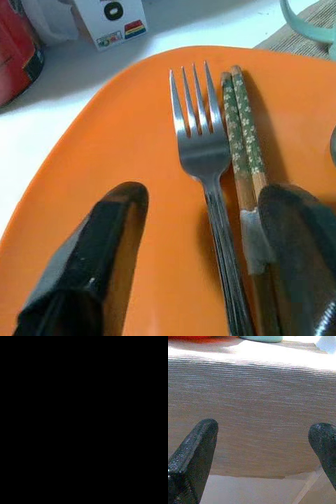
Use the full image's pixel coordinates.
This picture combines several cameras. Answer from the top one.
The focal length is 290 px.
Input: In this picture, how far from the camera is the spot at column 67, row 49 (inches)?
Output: Around 9.5 inches.
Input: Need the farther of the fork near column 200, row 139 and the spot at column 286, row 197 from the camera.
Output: The fork near column 200, row 139 is deeper.
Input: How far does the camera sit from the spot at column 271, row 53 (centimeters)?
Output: It's about 16.0 centimeters away.
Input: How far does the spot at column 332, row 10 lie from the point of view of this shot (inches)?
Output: About 7.4 inches from the camera.
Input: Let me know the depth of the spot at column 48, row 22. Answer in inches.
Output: Its depth is about 8.5 inches.
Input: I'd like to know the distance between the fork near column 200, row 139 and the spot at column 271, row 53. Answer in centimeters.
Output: I'd say 7.0 centimeters.
